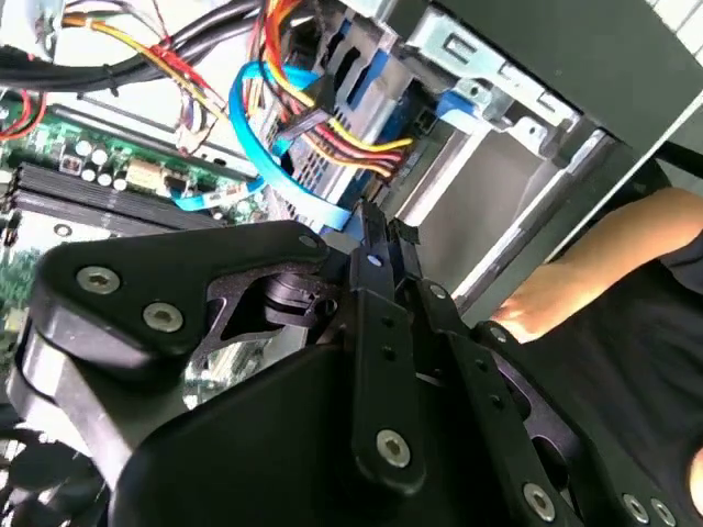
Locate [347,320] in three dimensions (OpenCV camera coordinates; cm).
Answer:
(0.0, 1.3, 9.4)

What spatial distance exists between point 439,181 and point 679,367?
1.818 ft

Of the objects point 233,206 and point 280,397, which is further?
point 233,206

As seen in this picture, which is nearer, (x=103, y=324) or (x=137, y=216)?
(x=103, y=324)

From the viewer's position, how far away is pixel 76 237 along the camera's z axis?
305 mm

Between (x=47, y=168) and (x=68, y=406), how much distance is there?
25.7 cm

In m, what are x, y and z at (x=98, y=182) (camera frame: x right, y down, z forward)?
(-0.163, -0.051, 0.279)

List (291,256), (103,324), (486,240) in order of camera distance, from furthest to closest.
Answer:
(486,240) > (291,256) > (103,324)

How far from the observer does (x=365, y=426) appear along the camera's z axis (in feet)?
0.213

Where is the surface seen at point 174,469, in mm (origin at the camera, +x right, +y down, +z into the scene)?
(-22, 26, 54)

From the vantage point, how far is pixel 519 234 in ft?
0.640

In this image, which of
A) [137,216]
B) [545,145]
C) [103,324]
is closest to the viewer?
[103,324]

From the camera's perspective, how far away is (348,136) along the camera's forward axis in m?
0.158

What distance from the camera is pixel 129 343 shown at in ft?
0.209

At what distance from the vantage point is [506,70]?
0.143 meters

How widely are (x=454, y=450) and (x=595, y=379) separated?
68.8cm

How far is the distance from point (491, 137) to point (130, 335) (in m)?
0.218

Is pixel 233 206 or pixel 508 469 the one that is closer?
pixel 508 469

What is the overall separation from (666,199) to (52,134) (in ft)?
2.044

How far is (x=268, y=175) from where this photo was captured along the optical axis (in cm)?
14.7

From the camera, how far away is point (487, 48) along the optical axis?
135 millimetres

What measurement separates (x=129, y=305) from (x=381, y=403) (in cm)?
4.3

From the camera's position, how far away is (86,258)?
0.072 meters
